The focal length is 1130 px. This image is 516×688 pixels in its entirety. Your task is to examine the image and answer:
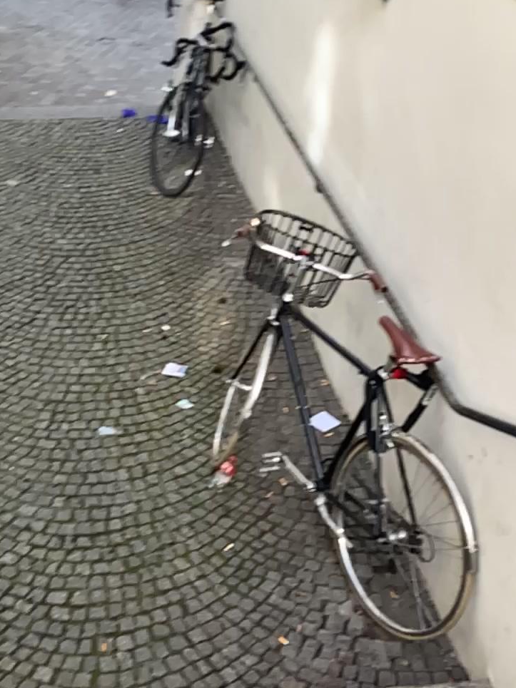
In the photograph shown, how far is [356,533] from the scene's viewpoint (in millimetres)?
4245

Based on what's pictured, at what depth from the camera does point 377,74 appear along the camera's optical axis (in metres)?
4.35

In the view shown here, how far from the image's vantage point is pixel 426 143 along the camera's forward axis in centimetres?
385

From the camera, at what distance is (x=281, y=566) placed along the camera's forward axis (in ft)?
13.3

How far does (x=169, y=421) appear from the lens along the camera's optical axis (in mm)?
4746

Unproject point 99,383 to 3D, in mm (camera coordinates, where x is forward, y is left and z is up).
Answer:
(4973, 695, -177)

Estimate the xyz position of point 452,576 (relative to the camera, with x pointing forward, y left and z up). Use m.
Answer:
(3.62, -0.62, -0.74)

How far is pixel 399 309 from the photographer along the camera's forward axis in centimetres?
428

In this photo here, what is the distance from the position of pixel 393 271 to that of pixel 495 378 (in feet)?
3.51

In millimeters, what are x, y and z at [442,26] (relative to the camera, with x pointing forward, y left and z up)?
(3618, -588, 1017)

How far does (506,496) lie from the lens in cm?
328

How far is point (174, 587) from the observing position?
3.92 m

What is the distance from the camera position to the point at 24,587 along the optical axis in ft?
12.7
